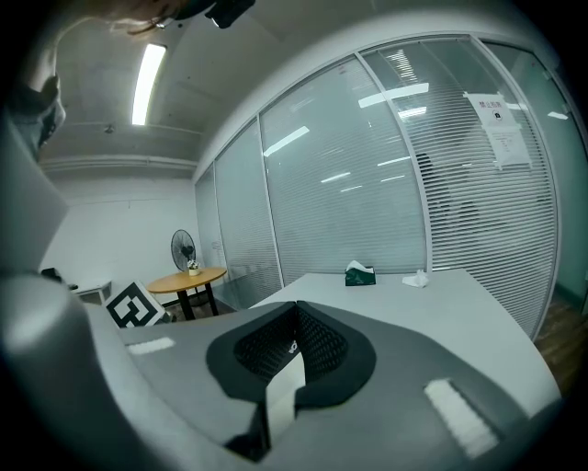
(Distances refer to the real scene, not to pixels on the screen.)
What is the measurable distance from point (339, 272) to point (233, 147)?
1.782 metres

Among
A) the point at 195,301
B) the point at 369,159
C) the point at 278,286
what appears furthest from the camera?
the point at 195,301

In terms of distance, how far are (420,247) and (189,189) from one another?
3525mm

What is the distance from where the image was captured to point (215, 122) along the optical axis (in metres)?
1.729

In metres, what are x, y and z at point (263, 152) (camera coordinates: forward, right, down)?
(1.174, -0.311, -0.753)

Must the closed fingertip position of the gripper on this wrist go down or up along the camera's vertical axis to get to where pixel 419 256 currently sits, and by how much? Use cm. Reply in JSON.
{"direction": "down", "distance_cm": 7.4}

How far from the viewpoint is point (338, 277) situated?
0.829 metres

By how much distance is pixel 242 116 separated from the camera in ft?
4.323

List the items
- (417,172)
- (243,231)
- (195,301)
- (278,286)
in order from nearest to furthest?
1. (417,172)
2. (278,286)
3. (243,231)
4. (195,301)

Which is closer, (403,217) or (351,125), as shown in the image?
(403,217)

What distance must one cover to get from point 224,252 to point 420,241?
6.771ft

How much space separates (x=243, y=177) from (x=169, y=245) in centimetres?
210.5

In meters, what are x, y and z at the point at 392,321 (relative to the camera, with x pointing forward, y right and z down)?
(0.339, 0.301, 0.278)

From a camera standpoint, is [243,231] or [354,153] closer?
[354,153]

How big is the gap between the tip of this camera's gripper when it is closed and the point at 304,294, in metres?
0.632

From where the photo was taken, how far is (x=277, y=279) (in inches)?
48.93

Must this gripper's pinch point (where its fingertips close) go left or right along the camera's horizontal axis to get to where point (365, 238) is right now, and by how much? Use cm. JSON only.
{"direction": "right", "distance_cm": 41.7}

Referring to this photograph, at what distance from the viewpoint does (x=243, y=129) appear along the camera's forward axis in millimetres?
1324

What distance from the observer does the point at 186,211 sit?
232.8 cm

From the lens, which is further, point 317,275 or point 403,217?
point 317,275

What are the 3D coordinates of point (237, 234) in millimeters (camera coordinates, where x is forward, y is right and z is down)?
(1541, -687, 16)

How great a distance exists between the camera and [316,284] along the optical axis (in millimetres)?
785

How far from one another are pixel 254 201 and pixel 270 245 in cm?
46.6

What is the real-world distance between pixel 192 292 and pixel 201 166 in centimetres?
248.9

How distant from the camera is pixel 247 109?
1257mm

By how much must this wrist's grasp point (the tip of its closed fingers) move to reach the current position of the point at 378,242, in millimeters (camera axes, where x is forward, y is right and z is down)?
(627, 484, 3)

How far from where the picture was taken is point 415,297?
40.7cm
